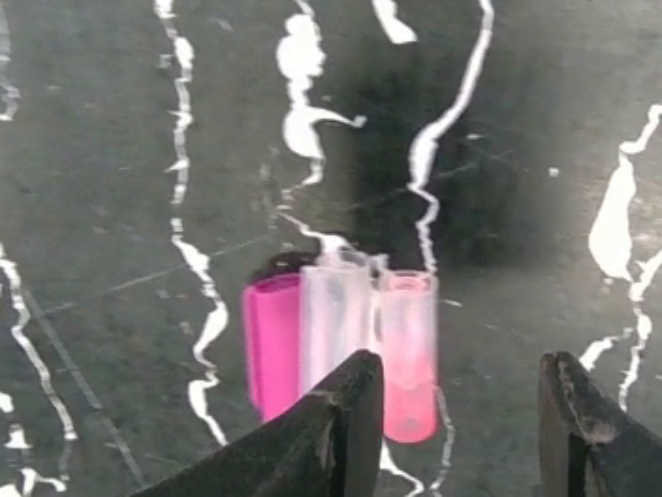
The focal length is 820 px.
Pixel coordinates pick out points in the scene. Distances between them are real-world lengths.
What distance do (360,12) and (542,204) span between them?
0.05 metres

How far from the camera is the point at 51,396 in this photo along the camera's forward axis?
0.21 m

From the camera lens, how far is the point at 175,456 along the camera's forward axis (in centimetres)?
21.2

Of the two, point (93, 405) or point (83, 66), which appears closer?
point (83, 66)

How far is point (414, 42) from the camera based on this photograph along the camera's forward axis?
16.3cm

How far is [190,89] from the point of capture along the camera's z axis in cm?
17.4

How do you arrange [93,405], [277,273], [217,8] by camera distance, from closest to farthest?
1. [217,8]
2. [277,273]
3. [93,405]

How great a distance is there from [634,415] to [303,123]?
103 millimetres

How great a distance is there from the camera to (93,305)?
198mm

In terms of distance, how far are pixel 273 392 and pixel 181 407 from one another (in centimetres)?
2.8

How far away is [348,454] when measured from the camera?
0.388ft

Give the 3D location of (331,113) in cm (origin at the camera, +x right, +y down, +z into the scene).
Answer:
(0.1, -2.7, 17.1)

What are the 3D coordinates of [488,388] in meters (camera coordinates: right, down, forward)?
(0.038, 0.033, 0.191)

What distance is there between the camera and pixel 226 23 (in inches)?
6.60

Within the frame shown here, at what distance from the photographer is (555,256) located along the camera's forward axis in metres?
0.17

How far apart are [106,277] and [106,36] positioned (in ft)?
0.17

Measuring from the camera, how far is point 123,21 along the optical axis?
0.17 meters

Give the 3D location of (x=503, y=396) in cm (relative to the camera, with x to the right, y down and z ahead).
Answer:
(4.1, 3.5, 19.1)

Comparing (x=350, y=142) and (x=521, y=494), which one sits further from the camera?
(x=521, y=494)

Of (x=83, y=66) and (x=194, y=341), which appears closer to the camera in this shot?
(x=83, y=66)

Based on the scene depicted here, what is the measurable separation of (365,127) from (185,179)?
1.58 inches

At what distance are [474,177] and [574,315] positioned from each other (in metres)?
0.04

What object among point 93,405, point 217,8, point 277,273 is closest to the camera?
point 217,8
